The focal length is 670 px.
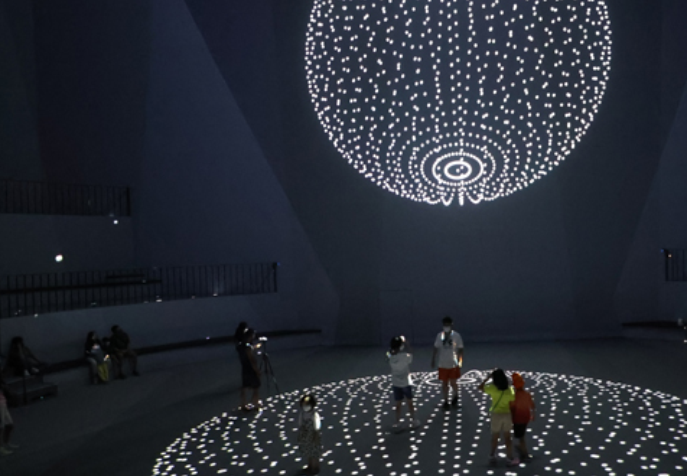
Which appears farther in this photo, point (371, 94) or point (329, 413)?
point (371, 94)

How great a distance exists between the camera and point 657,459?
5.90m

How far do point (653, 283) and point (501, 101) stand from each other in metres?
5.10

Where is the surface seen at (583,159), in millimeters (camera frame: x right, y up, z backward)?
(5039, 1653, -13578)

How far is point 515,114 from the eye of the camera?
1289 centimetres

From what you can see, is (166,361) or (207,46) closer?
(166,361)

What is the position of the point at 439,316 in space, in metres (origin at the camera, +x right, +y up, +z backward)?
(2.07, -1.69, -14.10)

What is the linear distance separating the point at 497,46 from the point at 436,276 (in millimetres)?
4845

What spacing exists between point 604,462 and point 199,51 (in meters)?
12.1

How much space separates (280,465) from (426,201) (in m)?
8.38

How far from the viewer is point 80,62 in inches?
602

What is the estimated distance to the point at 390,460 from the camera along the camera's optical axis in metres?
6.37

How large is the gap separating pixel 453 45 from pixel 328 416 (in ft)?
26.8

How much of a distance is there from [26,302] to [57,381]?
2283 millimetres

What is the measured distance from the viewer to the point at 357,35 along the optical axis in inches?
534

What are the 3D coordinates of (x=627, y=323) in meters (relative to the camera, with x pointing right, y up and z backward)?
(6.02, -1.82, -13.55)

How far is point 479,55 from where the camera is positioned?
13.1 meters

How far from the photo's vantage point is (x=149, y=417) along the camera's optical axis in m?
8.65

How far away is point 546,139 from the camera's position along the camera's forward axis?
13281mm

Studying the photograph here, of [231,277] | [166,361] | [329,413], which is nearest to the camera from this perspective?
[329,413]

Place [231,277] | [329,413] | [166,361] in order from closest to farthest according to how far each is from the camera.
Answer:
[329,413]
[166,361]
[231,277]

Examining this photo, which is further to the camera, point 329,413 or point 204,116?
point 204,116

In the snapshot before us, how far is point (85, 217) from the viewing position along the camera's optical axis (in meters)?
14.1
